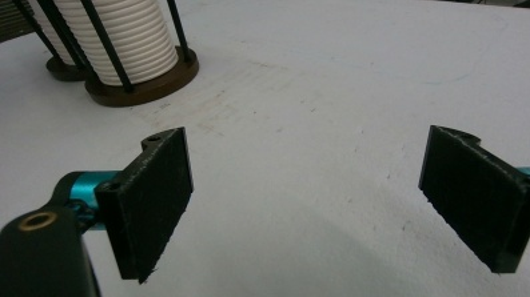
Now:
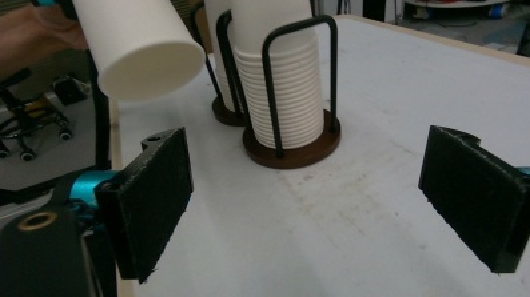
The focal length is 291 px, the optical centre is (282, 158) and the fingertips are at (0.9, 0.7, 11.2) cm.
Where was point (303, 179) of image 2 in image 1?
[159, 107]
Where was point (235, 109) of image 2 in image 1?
[76, 63]
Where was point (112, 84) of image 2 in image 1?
out of view
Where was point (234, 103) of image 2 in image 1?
[73, 57]
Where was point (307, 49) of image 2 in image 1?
out of view
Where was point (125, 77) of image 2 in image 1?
out of view
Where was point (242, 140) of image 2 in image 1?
[86, 90]
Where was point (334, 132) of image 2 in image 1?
[189, 61]
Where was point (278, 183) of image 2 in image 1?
[131, 117]
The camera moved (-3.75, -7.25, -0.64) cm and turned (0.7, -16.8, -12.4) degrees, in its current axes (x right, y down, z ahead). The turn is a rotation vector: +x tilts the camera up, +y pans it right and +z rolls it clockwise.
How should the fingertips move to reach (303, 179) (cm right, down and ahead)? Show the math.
In image 1: (159, 107)
Lens distortion: small
Without the rotation = (159, 107) rotated by (-0.7, 16.8, 12.4) degrees = (263, 99)
Parallax in y = 99 − 179 = -80 px
Pixels from centre = 99 − 158 = -59 px
Depth = (focal length × move down − pixels from centre × move ahead) / parallax = (291 × (-7.25) − (-59) × (-0.64)) / (-80) = (-2109.75 − 37.76) / (-80) = -2147.51 / (-80) = 26.8 cm
Right of the camera = (x − centre x) × depth / focal length = (303 − 282) × 26.8 / 291 = 1.9 cm
Down from the camera = (y − centre y) × depth / focal length = (179 − 158) × 26.8 / 291 = 1.9 cm
From the fingertips = (right, down, depth) − fingertips = (1.9, 1.9, 26.8) − (0.9, 0.7, 11.2) = (1.0, 1.2, 15.6) cm
If I closed now, would that point be between the fingertips? no
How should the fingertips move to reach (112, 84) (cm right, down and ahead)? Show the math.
In image 1: out of view, so can't triangulate
Estimated depth ≈ 18.2 cm
Right of the camera = (x − centre x) × depth / focal length = (112 − 282) × 18.2 / 291 = -10.6 cm
Down from the camera = (y − centre y) × depth / focal length = (84 − 158) × 18.2 / 291 = -4.6 cm
From the fingertips = (right, down, depth) − fingertips = (-10.6, -4.6, 18.2) − (0.9, 0.7, 11.2) = (-11.5, -5.3, 7.0) cm
If I closed now, would that point be between the fingertips? no
